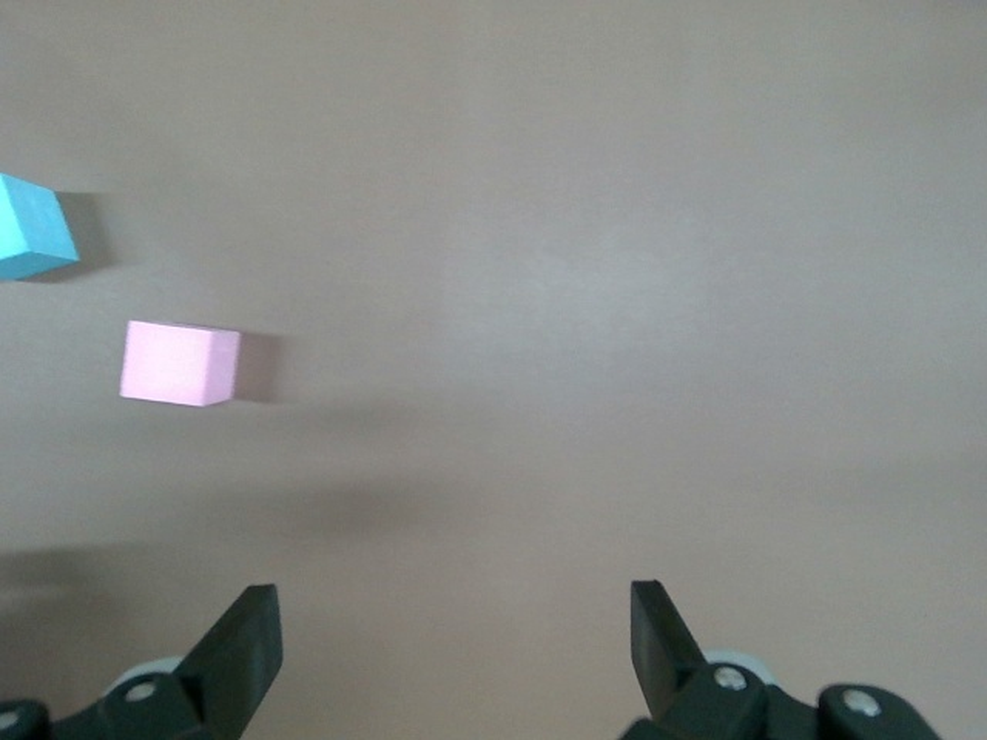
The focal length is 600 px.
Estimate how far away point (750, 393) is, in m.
0.529
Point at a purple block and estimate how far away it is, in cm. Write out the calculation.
Position in the image: (176, 363)
Edge pixels: (175, 403), (184, 325)
Size in the image = √((184 - 175)² + (403 - 325)²) = 79 px
True size ≈ 5.9 cm
Distance = focal length × true size / size in the image = 600 × 5.9 / 79 = 44.8 cm
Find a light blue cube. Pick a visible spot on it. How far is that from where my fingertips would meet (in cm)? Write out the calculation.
Where the fingertips would meet: pixel (457, 589), depth ≈ 16.4 cm
Light blue cube: pixel (36, 239), depth ≈ 45.1 cm
Forward = object depth - fingertip depth = 45.1 - 16.4 = 28.7 cm
Right of the fingertips ≈ -34.1 cm
Down from the fingertips ≈ -16.1 cm
Total distance = √(forward² + right² + down²) = √(28.7² + (-34.1)² + (-16.1)²) = 47.4 cm
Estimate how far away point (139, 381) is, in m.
0.446
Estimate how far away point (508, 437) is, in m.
0.523
